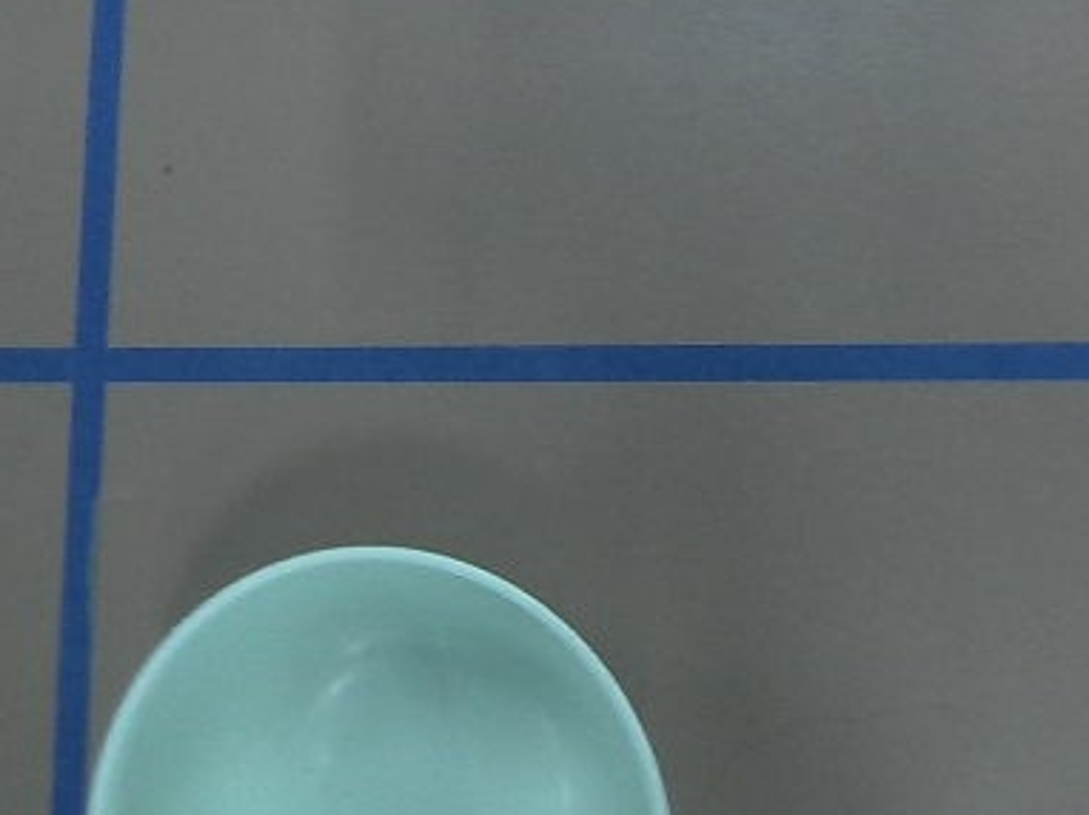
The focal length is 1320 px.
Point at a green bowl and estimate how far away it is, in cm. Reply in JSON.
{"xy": [372, 762], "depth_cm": 34.7}
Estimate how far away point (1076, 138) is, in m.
0.360
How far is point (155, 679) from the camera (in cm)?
30.9
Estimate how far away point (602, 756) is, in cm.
32.0
